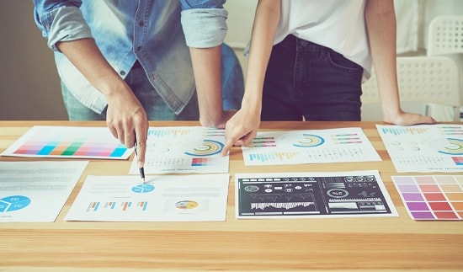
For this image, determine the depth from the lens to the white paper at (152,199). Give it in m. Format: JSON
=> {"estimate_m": 1.56}
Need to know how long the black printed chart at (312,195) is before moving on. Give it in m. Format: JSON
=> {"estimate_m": 0.29}
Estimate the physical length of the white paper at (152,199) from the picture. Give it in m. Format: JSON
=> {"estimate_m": 0.29}
